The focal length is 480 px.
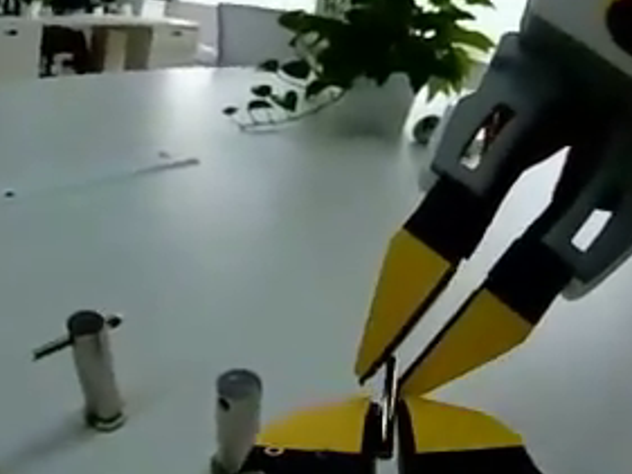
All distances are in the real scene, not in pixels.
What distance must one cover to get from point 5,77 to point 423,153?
8.363 ft

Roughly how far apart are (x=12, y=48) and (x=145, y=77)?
1.87 metres

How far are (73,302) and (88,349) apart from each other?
0.13 meters

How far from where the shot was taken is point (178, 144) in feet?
2.14

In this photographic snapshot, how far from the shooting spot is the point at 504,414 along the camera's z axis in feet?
0.91

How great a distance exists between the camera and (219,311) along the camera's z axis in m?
0.34

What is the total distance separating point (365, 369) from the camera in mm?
146

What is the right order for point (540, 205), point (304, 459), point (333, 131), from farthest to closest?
point (333, 131) → point (540, 205) → point (304, 459)

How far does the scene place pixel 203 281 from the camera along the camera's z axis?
0.37m

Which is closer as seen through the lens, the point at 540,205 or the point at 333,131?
the point at 540,205

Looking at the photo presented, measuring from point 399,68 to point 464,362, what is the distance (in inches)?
28.61

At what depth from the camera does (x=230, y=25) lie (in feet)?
5.24

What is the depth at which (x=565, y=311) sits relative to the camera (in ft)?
1.32

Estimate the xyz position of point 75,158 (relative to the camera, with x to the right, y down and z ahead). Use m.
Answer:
(-0.308, -0.092, 0.545)

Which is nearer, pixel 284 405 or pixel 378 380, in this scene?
pixel 284 405

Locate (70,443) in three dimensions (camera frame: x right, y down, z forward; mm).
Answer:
(-130, 109, 209)

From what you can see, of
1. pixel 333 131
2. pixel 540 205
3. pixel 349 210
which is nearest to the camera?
pixel 349 210

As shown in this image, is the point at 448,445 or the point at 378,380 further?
the point at 378,380

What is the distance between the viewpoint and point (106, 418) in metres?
0.22

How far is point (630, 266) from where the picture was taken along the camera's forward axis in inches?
20.44

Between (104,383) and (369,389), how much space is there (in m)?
0.16

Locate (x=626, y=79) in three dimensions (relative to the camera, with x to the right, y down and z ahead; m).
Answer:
(0.090, -0.045, 0.113)

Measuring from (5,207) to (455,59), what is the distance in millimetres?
793
